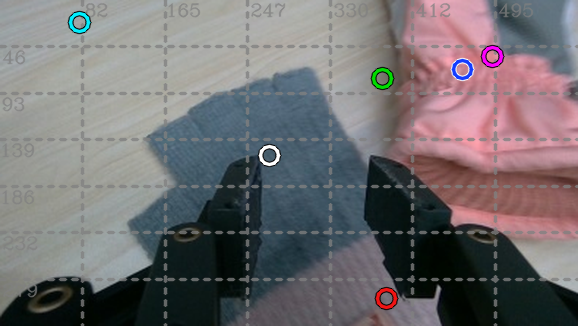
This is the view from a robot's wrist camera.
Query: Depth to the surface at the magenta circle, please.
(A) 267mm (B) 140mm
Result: B
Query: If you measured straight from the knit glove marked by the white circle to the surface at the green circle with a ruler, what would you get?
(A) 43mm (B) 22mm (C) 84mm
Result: C
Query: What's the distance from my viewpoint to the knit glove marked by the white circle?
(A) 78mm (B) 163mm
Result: B
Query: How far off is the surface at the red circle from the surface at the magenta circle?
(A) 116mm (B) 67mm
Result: A
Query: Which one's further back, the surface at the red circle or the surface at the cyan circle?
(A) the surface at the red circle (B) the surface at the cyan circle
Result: B
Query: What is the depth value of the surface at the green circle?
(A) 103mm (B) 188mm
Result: B
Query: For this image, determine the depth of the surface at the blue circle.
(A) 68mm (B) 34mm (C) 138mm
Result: C
